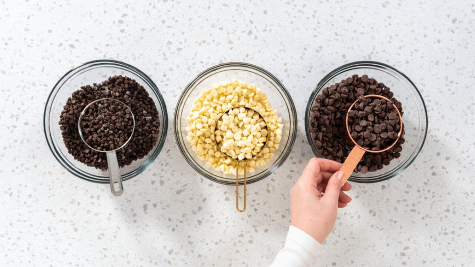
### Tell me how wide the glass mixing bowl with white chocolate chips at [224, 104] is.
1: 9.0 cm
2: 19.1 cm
2

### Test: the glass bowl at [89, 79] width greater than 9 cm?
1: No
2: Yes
2

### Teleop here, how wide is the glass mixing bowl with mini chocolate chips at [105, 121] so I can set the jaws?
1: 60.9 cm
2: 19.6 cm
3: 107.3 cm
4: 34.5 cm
2

